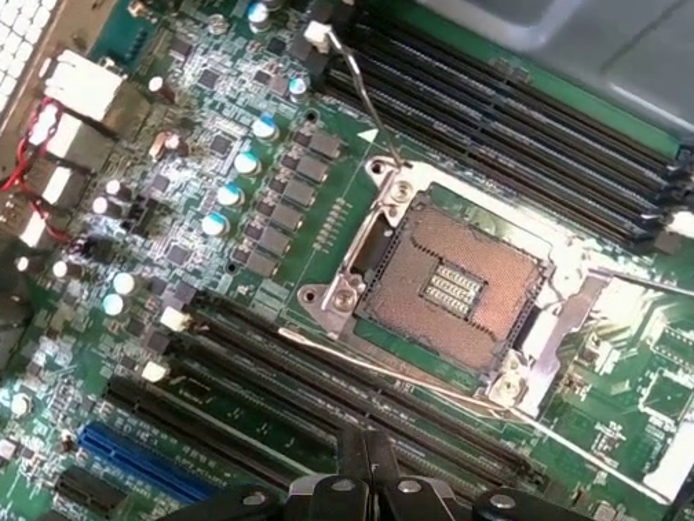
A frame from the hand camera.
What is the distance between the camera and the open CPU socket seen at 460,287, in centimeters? 21.0cm
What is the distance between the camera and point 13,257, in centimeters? 20.6cm
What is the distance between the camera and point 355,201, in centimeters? 21.2cm
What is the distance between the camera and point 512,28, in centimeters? 20.7cm
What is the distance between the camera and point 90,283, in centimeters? 21.2cm
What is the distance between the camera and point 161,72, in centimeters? 21.6cm
